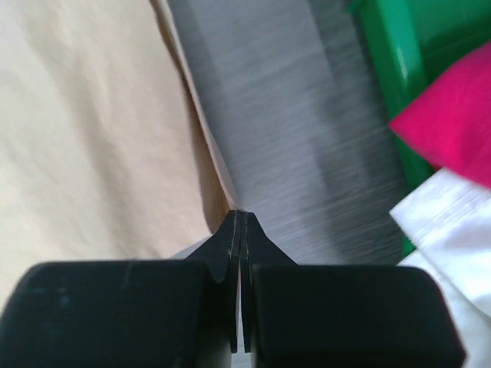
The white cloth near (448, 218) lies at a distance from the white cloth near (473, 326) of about 4.5 centimeters.
